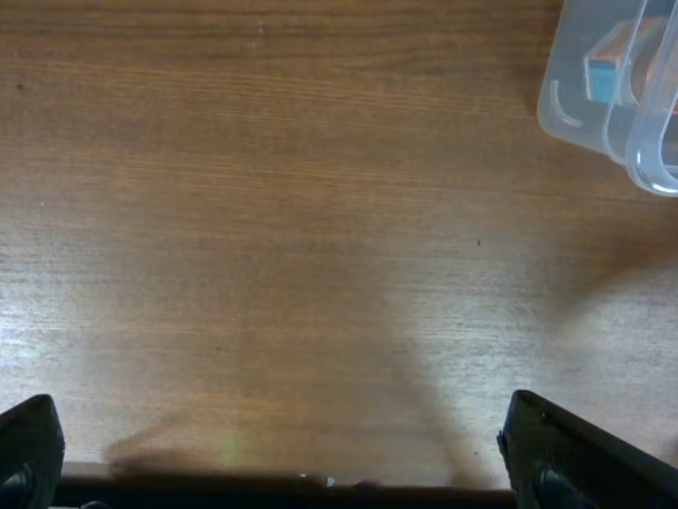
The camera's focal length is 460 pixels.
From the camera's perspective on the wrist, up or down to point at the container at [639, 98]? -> The answer is up.
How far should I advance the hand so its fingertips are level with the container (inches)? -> About 4.1 in, forward only.
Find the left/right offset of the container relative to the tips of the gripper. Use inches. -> Roughly 5.1 in right for the container.
